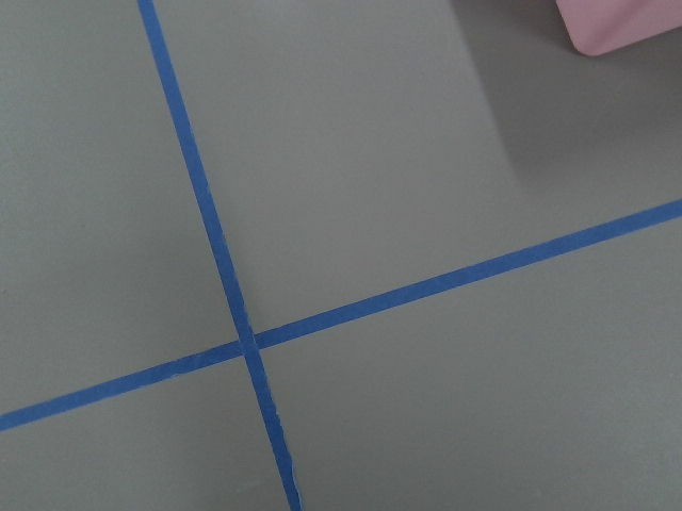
Input: What's the z-distance of point (406, 394) from the camera? Use centimetres. Digits only.
Output: 30.3
Input: What is the distance between point (423, 88) and point (243, 49), measured point to point? Use centimetres. Digits only.
Output: 11.8
Input: For the log: distance between point (289, 26) and point (521, 240)? Use centimetres. Digits only.
Output: 19.9
